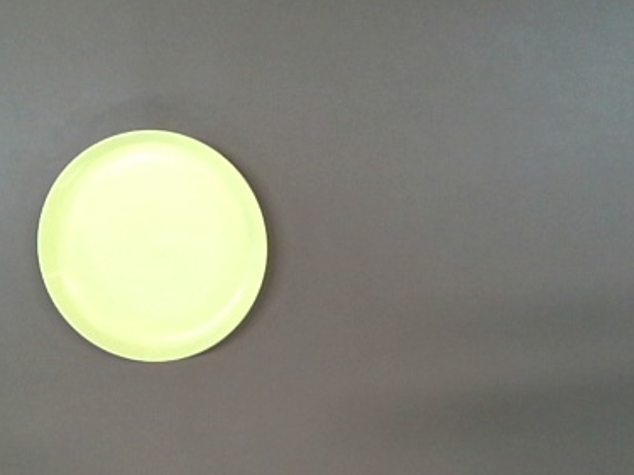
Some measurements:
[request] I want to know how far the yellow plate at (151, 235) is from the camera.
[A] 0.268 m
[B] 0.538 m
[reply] [B] 0.538 m
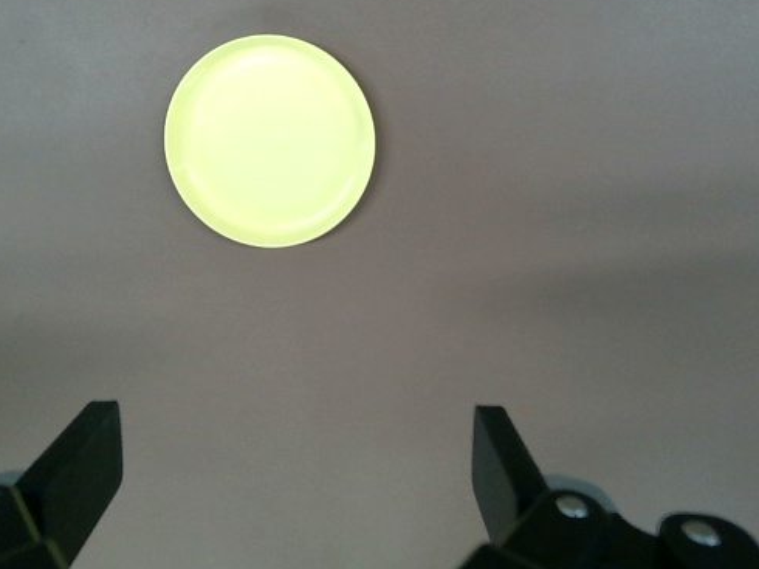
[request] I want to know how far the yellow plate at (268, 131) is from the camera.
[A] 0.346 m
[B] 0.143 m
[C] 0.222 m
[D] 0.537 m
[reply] [D] 0.537 m
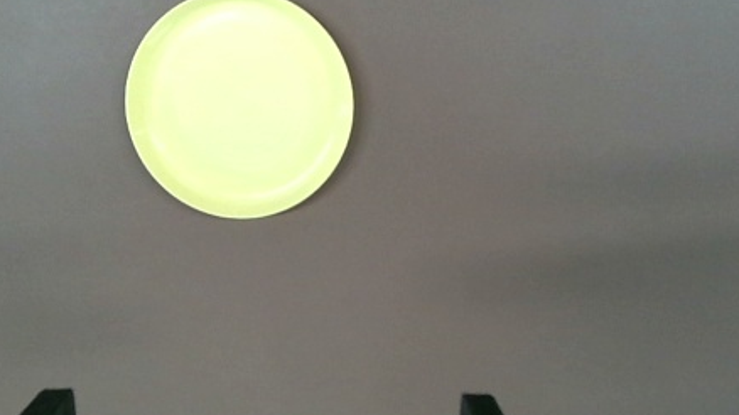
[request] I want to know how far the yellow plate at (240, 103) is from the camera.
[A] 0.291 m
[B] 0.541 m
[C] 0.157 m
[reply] [B] 0.541 m
